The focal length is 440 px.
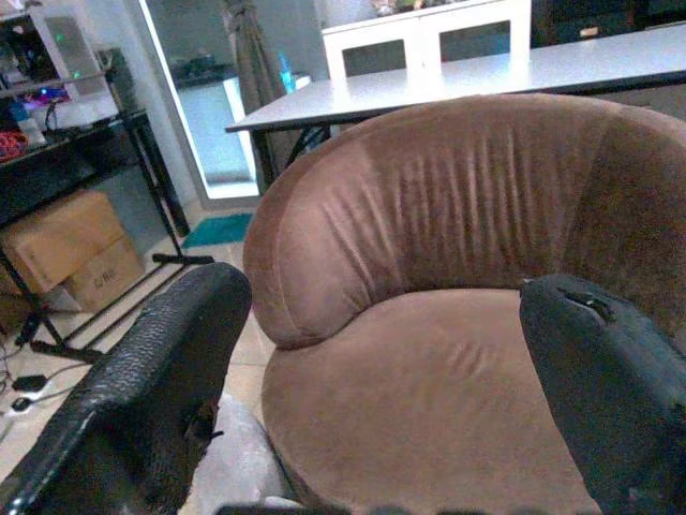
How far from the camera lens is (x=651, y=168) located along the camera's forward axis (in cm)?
69.6

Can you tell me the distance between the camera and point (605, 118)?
2.519 feet

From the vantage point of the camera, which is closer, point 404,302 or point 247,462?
point 247,462

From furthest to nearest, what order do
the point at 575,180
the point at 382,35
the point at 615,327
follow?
the point at 382,35
the point at 575,180
the point at 615,327

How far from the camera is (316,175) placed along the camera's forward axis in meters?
0.86

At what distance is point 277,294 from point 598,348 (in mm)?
730

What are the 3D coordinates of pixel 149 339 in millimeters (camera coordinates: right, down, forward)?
(-31, 13, 69)

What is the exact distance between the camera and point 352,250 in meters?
0.87

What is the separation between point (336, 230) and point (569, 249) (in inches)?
17.18

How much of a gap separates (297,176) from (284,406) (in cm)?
42.9

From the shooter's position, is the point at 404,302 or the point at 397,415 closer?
the point at 397,415

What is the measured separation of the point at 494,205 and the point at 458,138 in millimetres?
151

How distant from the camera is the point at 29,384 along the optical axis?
1376 mm

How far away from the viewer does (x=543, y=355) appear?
0.09 m

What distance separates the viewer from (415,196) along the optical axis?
2.896ft

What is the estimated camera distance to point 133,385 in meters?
0.07

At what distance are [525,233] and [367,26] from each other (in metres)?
1.05

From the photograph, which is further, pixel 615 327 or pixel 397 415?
pixel 397 415

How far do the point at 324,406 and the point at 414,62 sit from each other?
50.02 inches

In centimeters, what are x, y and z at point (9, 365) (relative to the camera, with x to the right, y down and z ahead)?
(-124.1, 39.3, 159.1)

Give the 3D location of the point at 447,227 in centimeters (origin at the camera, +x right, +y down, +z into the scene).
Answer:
(20.1, -6.0, 88.0)

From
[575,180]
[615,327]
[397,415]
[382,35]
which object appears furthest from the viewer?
[382,35]

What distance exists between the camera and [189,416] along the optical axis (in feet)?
0.24
